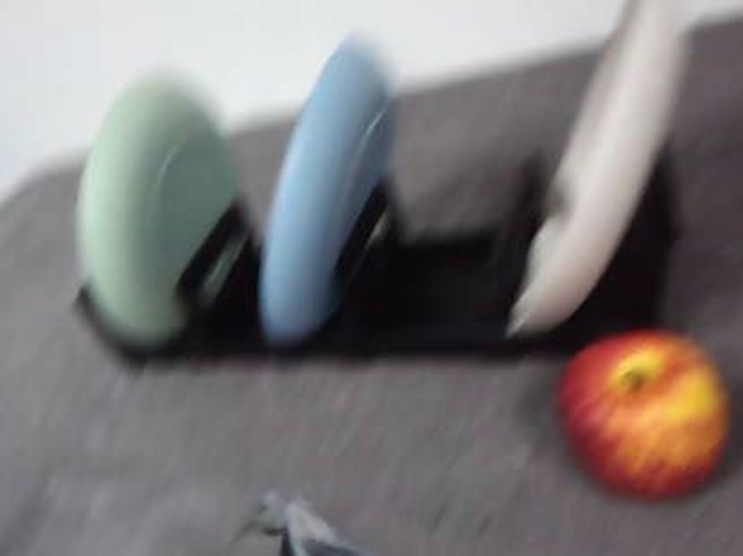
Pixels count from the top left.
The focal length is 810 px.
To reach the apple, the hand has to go right.
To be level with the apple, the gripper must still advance 21.4 cm.
